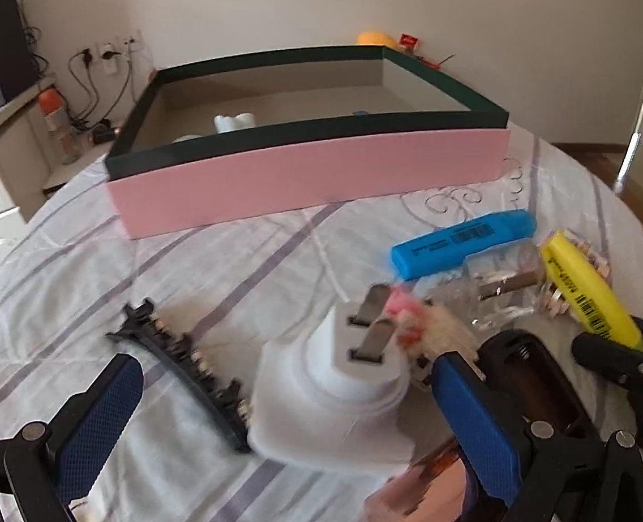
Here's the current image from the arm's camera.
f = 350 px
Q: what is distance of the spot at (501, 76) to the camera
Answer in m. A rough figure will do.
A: about 1.42 m
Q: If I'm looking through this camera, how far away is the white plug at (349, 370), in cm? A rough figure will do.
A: about 9 cm
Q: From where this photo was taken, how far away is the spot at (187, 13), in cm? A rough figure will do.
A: about 91 cm
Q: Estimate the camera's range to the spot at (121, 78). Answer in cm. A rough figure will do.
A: about 98 cm
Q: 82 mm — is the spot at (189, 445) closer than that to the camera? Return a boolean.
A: false
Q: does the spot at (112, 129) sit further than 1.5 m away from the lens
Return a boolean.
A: false
